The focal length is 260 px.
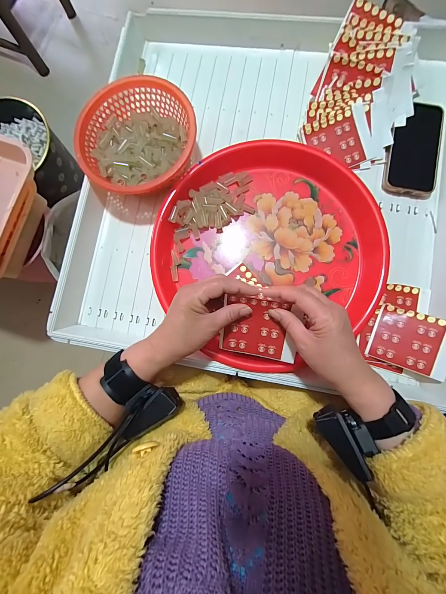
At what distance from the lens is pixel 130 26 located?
1.492 ft

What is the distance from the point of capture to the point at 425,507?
0.231m

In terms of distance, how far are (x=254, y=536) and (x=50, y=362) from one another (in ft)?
2.883

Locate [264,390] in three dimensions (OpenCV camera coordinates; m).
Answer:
(0.065, 0.148, 0.410)

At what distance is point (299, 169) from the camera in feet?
1.358

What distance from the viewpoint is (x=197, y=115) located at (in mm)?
446

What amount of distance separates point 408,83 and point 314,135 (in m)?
0.155

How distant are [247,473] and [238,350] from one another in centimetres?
15.0

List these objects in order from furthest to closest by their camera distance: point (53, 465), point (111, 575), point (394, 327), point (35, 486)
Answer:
1. point (394, 327)
2. point (53, 465)
3. point (35, 486)
4. point (111, 575)

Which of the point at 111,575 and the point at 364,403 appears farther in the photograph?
the point at 364,403

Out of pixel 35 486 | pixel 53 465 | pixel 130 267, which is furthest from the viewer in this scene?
pixel 130 267

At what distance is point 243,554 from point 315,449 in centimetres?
17.0

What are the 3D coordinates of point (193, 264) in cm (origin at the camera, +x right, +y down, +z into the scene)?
(-4.6, -5.2, 41.0)

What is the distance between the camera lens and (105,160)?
0.382 m

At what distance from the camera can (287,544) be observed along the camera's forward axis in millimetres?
174

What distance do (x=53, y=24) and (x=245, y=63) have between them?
1.112 metres

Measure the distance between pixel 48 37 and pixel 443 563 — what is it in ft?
5.714

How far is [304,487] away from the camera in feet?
0.703

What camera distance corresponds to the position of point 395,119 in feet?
1.327

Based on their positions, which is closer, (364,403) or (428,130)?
(364,403)

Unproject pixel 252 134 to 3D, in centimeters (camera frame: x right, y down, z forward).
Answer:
(4.9, -27.2, 43.4)

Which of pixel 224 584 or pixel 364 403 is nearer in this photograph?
pixel 224 584

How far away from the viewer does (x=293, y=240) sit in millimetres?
404
